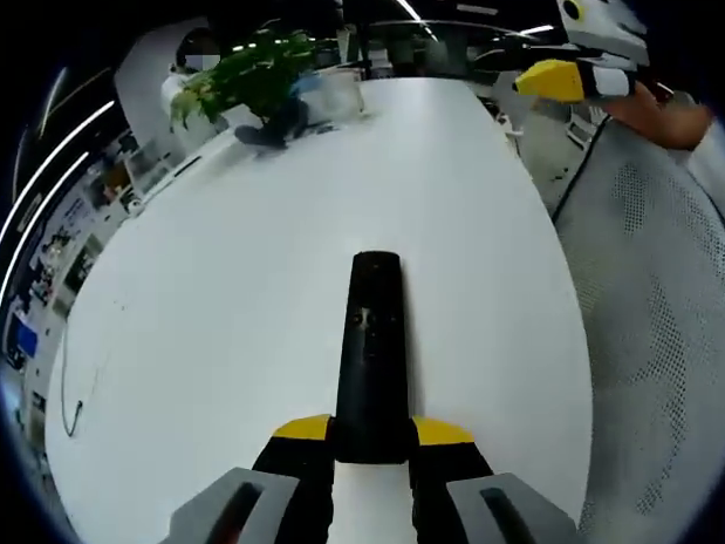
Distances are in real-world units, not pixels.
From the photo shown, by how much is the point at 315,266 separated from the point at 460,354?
14.4 cm

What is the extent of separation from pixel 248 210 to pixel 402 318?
27.6 centimetres

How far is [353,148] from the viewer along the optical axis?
0.386 metres

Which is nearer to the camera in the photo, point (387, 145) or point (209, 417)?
point (209, 417)

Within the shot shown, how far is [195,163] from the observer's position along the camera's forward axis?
0.634m

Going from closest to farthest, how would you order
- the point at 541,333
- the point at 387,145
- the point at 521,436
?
the point at 521,436, the point at 541,333, the point at 387,145

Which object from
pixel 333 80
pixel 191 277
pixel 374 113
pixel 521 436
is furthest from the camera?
pixel 374 113

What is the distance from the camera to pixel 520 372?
13.2 centimetres

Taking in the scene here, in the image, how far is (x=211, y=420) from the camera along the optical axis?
145 millimetres

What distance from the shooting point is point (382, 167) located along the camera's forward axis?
0.324m

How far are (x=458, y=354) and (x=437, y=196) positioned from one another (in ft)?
0.592

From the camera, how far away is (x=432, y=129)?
40.6cm

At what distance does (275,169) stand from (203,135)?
217.7 centimetres

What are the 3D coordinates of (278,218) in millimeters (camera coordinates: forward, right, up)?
(287, -103, 66)

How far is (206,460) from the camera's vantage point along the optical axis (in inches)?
4.84

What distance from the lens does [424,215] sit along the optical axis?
0.800 ft

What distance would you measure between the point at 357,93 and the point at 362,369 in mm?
595

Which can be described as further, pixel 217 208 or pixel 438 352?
pixel 217 208

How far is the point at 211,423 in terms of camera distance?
0.470 feet

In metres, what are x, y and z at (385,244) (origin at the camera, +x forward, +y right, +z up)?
(0.226, 0.021, 0.025)

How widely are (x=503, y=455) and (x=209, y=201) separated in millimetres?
524

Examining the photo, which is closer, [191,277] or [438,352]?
[438,352]

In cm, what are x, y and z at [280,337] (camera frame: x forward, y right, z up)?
(18.4, -6.5, -5.0)
